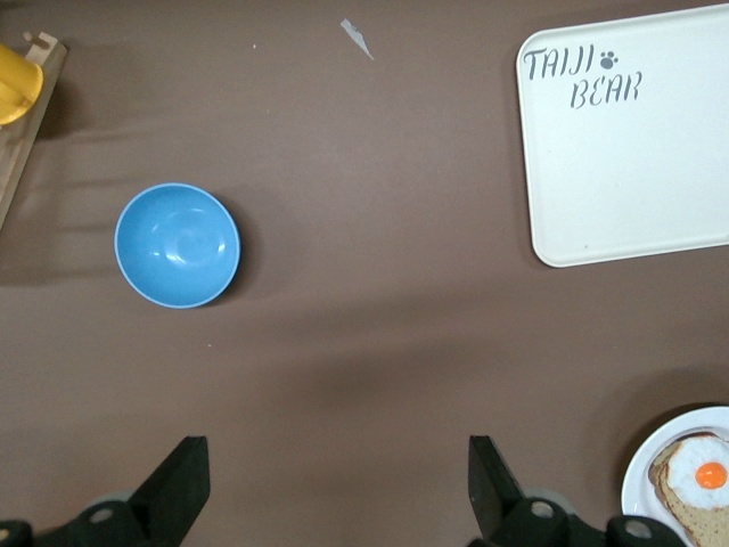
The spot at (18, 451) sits 55.6 cm from the camera.
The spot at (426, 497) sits 56.5 cm from the camera.
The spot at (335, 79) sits 49.7 cm from the camera.
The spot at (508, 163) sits 51.0 cm from the camera.
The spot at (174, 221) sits 50.4 cm from the camera.
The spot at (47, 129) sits 50.4 cm from the camera.
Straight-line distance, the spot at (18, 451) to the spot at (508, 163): 70.3 cm.
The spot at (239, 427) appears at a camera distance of 55.2 cm.
